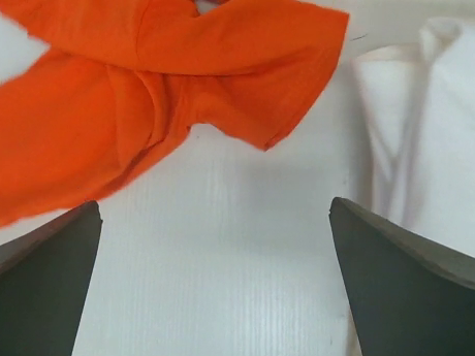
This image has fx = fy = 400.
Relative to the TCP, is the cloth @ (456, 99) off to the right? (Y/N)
Y.

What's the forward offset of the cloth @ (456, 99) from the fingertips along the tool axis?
9.6 cm.

